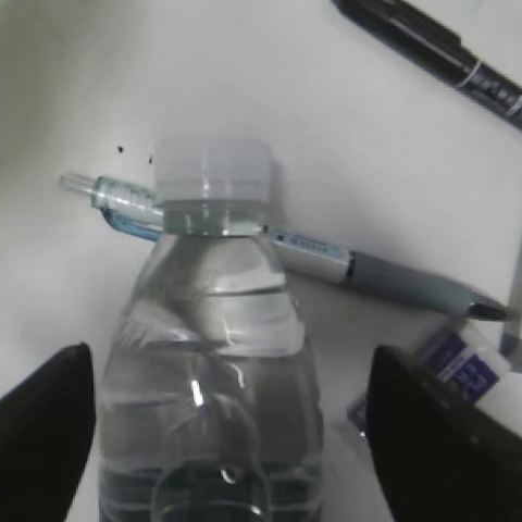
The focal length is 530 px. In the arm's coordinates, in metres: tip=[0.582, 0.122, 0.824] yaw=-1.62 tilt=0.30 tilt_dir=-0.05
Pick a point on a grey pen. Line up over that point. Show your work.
Grey pen: pixel (381, 271)
Spot straight below the gripper: (229, 397)
Gap right in the picture ≈ 0.047 m
Gap up in the picture ≈ 0.023 m
Picture right, in the arm's axes = (cos(yaw), sin(yaw)) = (cos(-1.62), sin(-1.62)) = (-0.049, -0.999)
Picture up, in the arm's axes = (-sin(yaw), cos(yaw)) = (0.999, -0.049)
Move = gap right · picture right + gap up · picture up = 0.047 · (-0.049, -0.999) + 0.023 · (0.999, -0.049) = (0.021, -0.048) m
Target = tip + move = (0.582, 0.122) + (0.021, -0.048) = (0.603, 0.074) m
Length of the move = √(0.021² + (-0.048)²) = 0.052 m
Lined up already (within 0.02 m)? 0.052 ≥ 0.02, so no
